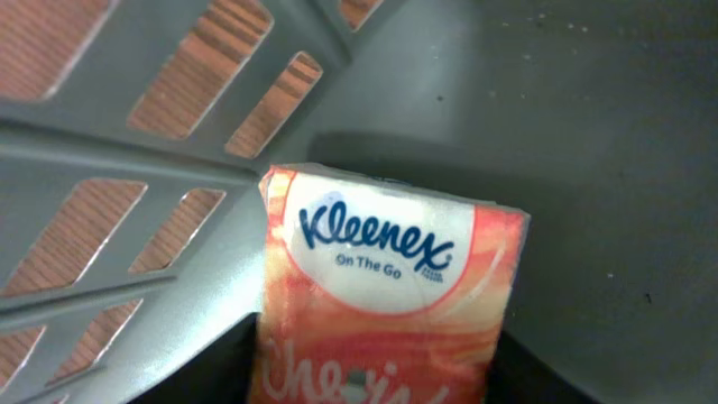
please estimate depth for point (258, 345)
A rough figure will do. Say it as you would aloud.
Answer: seven centimetres
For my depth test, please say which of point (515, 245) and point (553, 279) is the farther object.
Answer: point (553, 279)
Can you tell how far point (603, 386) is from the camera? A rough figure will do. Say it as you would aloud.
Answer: nine centimetres
